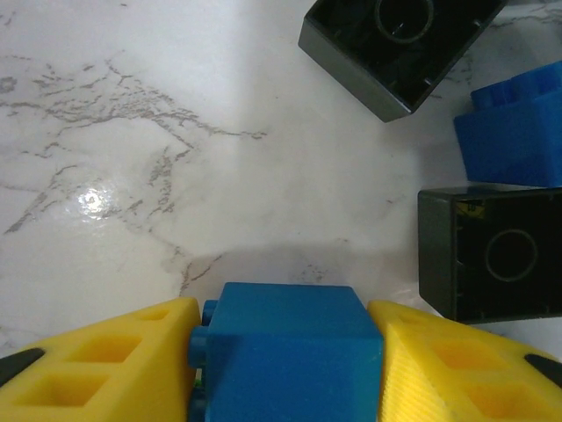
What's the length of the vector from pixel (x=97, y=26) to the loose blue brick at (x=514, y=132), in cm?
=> 10.9 centimetres
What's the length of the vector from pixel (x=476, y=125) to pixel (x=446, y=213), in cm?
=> 2.7 centimetres
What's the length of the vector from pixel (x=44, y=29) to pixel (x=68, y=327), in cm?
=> 8.6 centimetres
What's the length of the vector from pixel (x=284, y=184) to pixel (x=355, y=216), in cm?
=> 2.3 centimetres
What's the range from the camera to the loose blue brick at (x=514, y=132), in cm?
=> 7.6 centimetres
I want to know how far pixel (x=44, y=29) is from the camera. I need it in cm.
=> 9.3 centimetres
